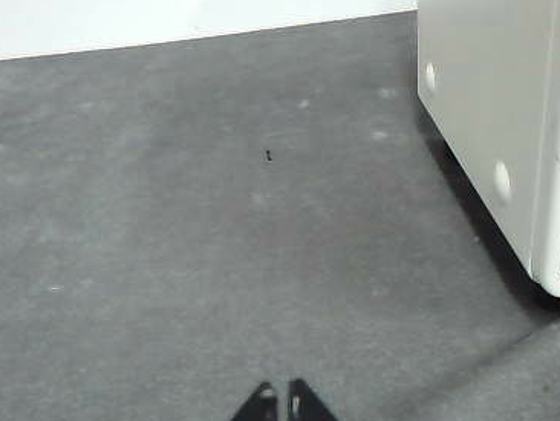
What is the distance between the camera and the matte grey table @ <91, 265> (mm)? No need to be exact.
378

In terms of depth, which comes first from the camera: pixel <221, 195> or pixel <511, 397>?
pixel <511, 397>

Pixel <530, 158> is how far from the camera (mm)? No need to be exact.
261

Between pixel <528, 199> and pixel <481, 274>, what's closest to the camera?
pixel <528, 199>

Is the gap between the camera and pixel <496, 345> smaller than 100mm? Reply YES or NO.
NO

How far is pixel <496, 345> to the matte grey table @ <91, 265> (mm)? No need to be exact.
214

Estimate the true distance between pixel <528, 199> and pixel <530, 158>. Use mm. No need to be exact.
17

